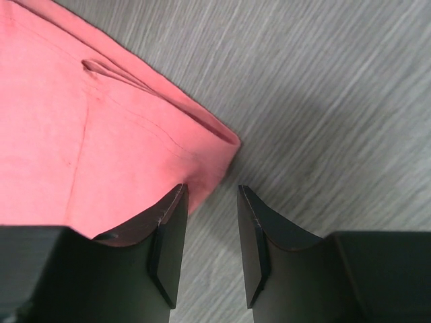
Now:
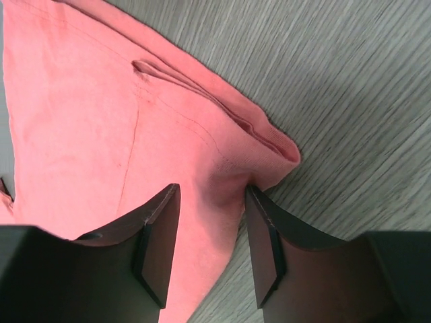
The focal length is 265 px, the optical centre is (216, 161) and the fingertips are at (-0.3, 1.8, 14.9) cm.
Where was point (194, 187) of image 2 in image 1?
[141, 180]
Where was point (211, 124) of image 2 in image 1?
[161, 118]
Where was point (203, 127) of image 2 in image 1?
[151, 121]
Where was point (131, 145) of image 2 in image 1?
[81, 142]
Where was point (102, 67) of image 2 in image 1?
[52, 66]
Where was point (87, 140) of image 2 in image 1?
[34, 140]
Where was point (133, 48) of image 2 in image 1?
[83, 48]
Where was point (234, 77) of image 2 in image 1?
[176, 78]
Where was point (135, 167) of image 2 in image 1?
[84, 165]
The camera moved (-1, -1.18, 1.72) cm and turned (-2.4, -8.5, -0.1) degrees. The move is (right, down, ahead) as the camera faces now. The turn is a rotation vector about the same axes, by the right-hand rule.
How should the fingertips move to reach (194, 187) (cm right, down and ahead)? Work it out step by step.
In image 1: (141, 180)
Lens distortion: small
With the camera's turn undone = (141, 180) rotated by (2.4, 8.5, 0.1) degrees = (182, 168)
Disparity in y = 168 - 187 = -19 px
Pixels from centre = 168 - 161 = 7 px
Depth = (focal length × move down - pixels from centre × move ahead) / disparity = (265 × (-1.18) - 7 × 1.72) / (-19) = (-312.7 - 12.04) / (-19) = -324.74 / (-19) = 17.1 cm
Right of the camera = (x - centre x) × depth / focal length = (194 - 216) × 17.1 / 265 = -1.4 cm
Down from the camera = (y - centre y) × depth / focal length = (187 - 161) × 17.1 / 265 = 1.7 cm
Offset = (right, down, depth) - fingertips = (-1.4, 1.7, 17.1) - (-0.3, 1.8, 14.9) = (-1.1, -0.1, 2.2) cm
Between the fingers? maybe
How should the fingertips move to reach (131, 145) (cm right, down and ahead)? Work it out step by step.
In image 1: (81, 142)
Lens distortion: small
With the camera's turn undone = (81, 142) rotated by (2.4, 8.5, 0.1) degrees = (127, 132)
Disparity in y = 132 - 145 = -13 px
Pixels from centre = 132 - 161 = -29 px
Depth = (focal length × move down - pixels from centre × move ahead) / disparity = (265 × (-1.18) - (-29) × 1.72) / (-13) = (-312.7 - (-49.88)) / (-13) = -262.82 / (-13) = 20.2 cm
Right of the camera = (x - centre x) × depth / focal length = (131 - 216) × 20.2 / 265 = -6.5 cm
Down from the camera = (y - centre y) × depth / focal length = (145 - 161) × 20.2 / 265 = -1.2 cm
Offset = (right, down, depth) - fingertips = (-6.5, -1.2, 20.2) - (-0.3, 1.8, 14.9) = (-6.2, -3.0, 5.3) cm
Between the fingers? no
